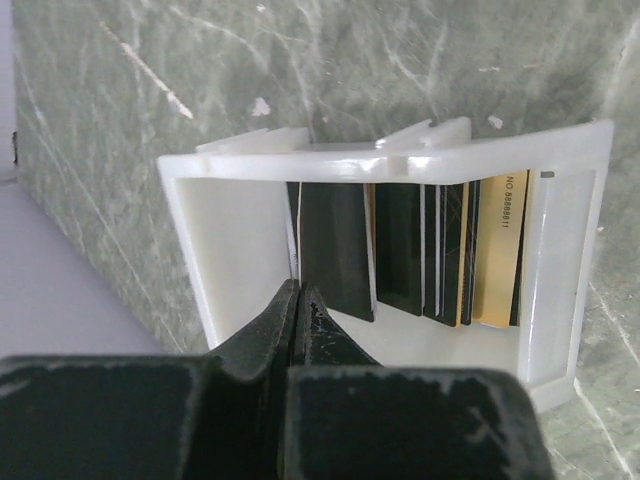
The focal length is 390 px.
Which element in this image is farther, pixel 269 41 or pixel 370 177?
pixel 269 41

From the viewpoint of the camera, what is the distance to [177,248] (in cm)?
35.3

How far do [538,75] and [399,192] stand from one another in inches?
2.92

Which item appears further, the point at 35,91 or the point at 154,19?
the point at 35,91

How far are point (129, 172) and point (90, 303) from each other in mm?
209

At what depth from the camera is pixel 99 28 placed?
0.294 metres

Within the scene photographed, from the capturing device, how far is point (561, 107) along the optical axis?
0.158 metres

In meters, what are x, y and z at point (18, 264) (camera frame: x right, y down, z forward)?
(-0.352, 0.026, 0.453)

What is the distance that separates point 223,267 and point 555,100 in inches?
6.82

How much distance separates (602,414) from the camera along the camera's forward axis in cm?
19.9

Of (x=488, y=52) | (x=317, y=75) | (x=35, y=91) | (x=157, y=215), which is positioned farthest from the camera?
(x=35, y=91)

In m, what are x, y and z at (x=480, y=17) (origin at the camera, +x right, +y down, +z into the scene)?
(0.067, -0.094, 0.162)

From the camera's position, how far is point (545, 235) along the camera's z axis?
5.36 inches

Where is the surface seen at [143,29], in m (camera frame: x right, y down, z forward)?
(-0.122, -0.148, 0.270)

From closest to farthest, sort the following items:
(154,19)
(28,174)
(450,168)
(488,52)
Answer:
(450,168) → (488,52) → (154,19) → (28,174)

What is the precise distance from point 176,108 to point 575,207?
257mm

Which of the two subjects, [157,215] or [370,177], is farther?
[157,215]

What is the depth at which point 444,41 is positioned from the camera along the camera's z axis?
0.172 metres

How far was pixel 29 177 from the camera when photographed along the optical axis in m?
0.468

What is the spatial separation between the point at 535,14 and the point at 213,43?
0.179 m

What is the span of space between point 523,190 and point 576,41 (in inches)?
2.33

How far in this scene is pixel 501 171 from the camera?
119 mm

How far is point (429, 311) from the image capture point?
0.688 ft
